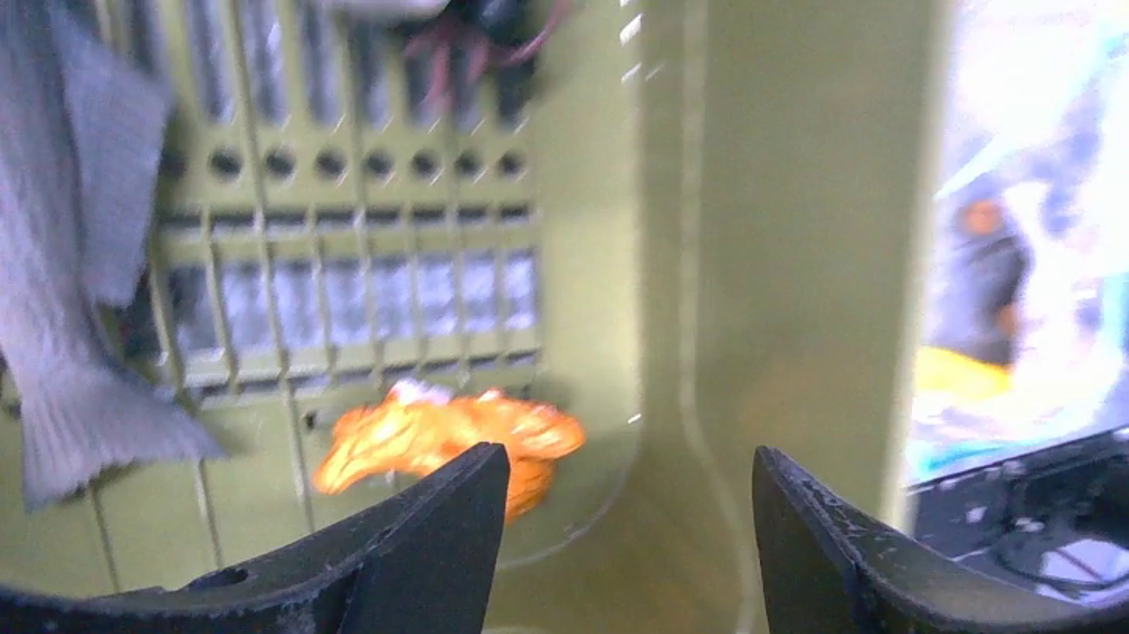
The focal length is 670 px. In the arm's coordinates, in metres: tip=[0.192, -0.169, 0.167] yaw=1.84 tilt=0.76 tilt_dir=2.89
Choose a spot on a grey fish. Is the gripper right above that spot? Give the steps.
Grey fish: pixel (84, 109)
Where the gripper would land: (494, 342)
Offset right in the picture ≈ -0.115 m
Offset up in the picture ≈ 0.078 m
Picture right, in the arm's axes = (cos(yaw), sin(yaw)) = (cos(1.84), sin(1.84)) = (-0.266, 0.964)
Picture up, in the arm's axes = (-sin(yaw), cos(yaw)) = (-0.964, -0.266)
Move = offset right × picture right + offset up × picture up = -0.115 × (-0.266, 0.964) + 0.078 × (-0.964, -0.266) = (-0.045, -0.132) m
Target = tip + move = (0.192, -0.169) + (-0.045, -0.132) = (0.147, -0.301) m
Length of the move = √((-0.045)² + (-0.132)²) = 0.139 m
Lined up (within 0.02 m)? 0.139 ≥ 0.02, so no
